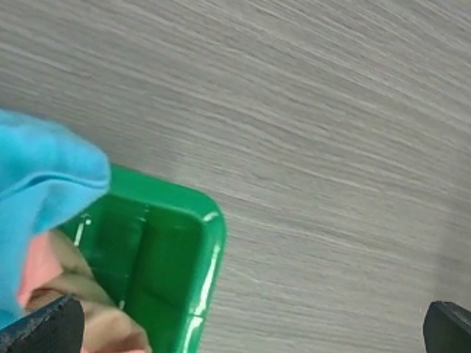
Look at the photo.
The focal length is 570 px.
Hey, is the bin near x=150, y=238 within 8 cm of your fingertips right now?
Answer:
no
